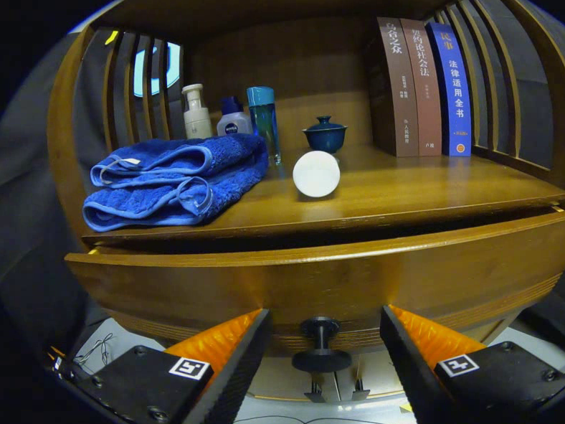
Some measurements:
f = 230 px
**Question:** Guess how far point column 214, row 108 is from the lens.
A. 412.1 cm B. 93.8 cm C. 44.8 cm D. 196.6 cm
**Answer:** C.

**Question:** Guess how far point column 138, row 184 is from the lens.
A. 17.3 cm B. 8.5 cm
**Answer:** A.

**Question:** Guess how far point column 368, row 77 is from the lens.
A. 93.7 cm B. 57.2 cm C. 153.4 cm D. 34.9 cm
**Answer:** D.

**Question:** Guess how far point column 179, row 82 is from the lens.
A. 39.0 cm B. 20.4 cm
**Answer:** A.

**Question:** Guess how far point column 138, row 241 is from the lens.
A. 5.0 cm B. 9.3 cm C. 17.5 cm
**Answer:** C.

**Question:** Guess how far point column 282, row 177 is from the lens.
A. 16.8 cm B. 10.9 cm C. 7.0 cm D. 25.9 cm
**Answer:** D.

